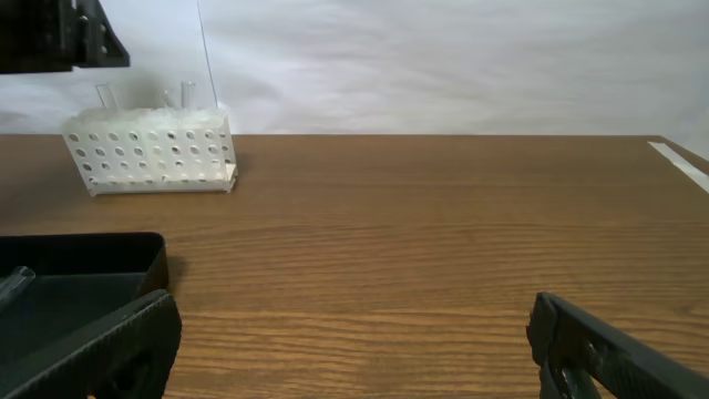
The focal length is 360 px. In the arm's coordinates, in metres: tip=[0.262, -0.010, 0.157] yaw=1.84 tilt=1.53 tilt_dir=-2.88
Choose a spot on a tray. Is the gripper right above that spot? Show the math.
Tray: at (82, 272)
Going straight down, the gripper lands: below the image
Gap right in the image: about -0.255 m
Gap up in the image: about 0.182 m
Image right, in the arm's axes = (cos(yaw), sin(yaw)) = (cos(1.84), sin(1.84)) = (-0.266, 0.964)
Image up, in the arm's axes = (-sin(yaw), cos(yaw)) = (-0.964, -0.266)
Move = gap right * image right + gap up * image up = -0.255 * (-0.266, 0.964) + 0.182 * (-0.964, -0.266) = (-0.108, -0.294) m
New position = tip + move = (0.262, -0.010) + (-0.108, -0.294) = (0.154, -0.304) m
Length of the move = sqrt((-0.108)^2 + (-0.294)^2) = 0.313 m
Lined up (within 0.02 m)? 0.313 >= 0.02, so no
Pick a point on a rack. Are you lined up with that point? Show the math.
Rack: at (155, 150)
Going straight down, the gripper lands: below the image
Gap right in the image: about -0.242 m
Gap up in the image: about 0.332 m
Image right, in the arm's axes = (cos(yaw), sin(yaw)) = (cos(1.84), sin(1.84)) = (-0.266, 0.964)
Image up, in the arm's axes = (-sin(yaw), cos(yaw)) = (-0.964, -0.266)
Move = gap right * image right + gap up * image up = -0.242 * (-0.266, 0.964) + 0.332 * (-0.964, -0.266) = (-0.256, -0.322) m
New position = tip + move = (0.262, -0.010) + (-0.256, -0.322) = (0.006, -0.332) m
Length of the move = sqrt((-0.256)^2 + (-0.322)^2) = 0.411 m
Lined up (within 0.02 m)? 0.411 >= 0.02, so no
